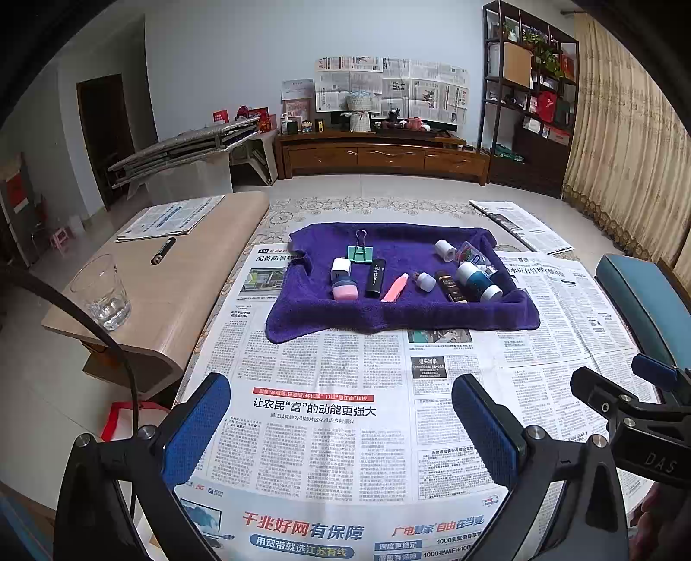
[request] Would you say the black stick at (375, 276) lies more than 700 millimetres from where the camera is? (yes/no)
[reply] no
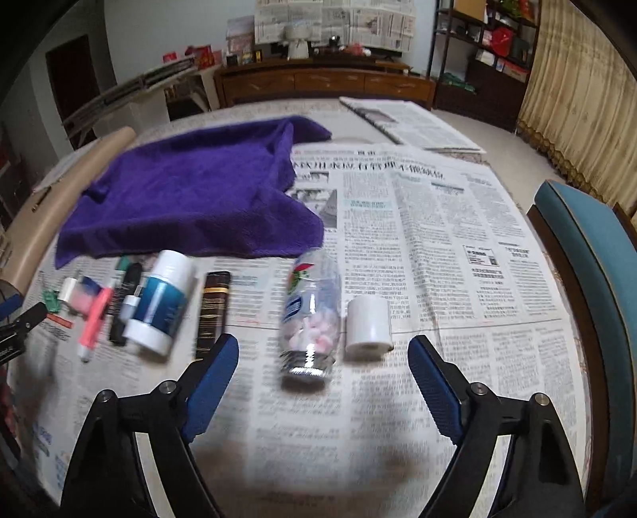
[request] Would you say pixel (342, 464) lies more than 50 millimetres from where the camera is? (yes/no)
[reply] yes
